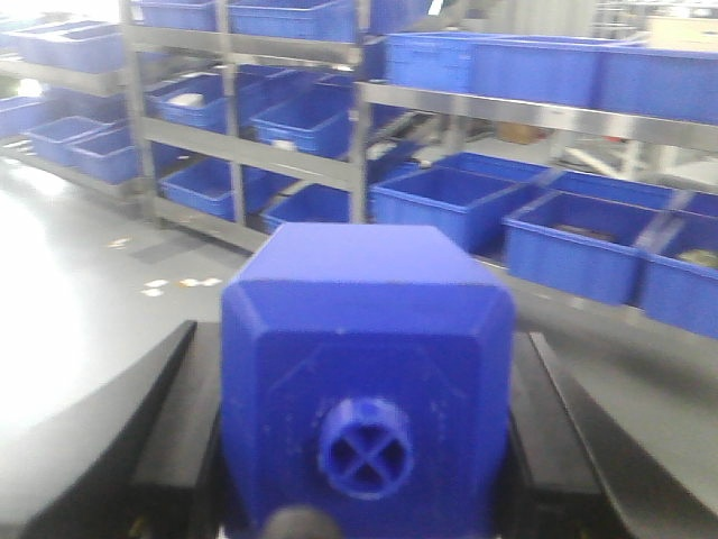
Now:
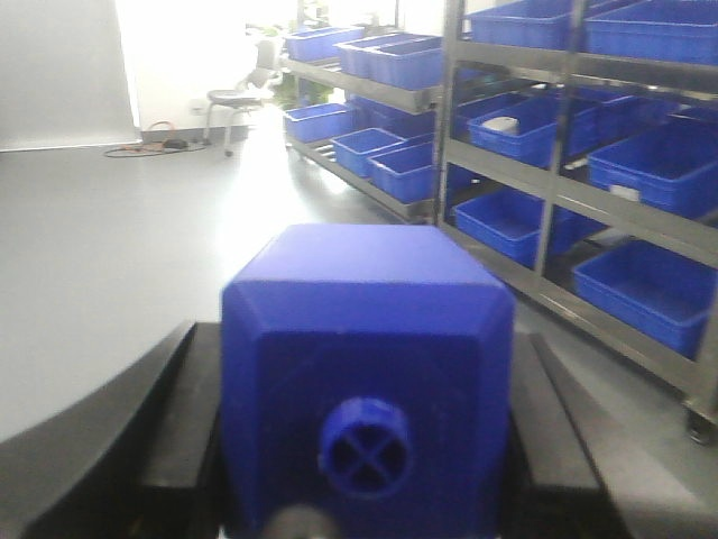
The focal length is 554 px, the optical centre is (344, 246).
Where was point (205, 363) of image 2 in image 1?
[205, 363]
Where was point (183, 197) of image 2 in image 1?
hidden
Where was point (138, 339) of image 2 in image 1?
[138, 339]
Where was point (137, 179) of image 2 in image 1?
hidden
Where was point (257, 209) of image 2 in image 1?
hidden
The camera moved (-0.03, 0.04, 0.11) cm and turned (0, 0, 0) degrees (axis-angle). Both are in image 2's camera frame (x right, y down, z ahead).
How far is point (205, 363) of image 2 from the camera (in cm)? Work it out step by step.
Same point in image 1: (205, 363)
Lens distortion: small
With the camera's turn undone = (205, 363) rotated by (0, 0, 0) degrees = (205, 363)
Parallax in x = 205 - 205 = 0 px, too small to triangulate
Depth ≈ 9.8 cm
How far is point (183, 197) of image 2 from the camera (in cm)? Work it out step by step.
Same point in image 1: hidden, so can't triangulate
Depth ≈ 309.2 cm
